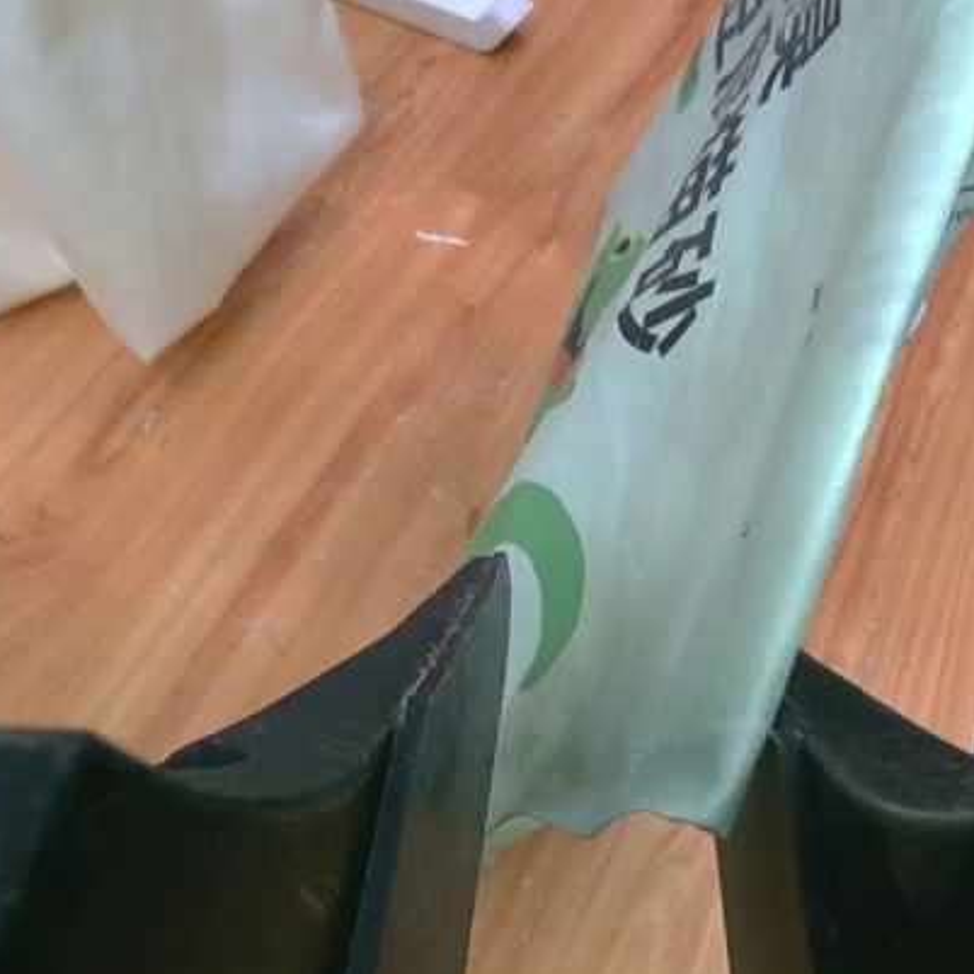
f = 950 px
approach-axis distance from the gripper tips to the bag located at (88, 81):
19.5 centimetres
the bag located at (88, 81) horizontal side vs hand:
Left
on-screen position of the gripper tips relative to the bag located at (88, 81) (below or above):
Below
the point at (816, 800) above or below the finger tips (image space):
Below
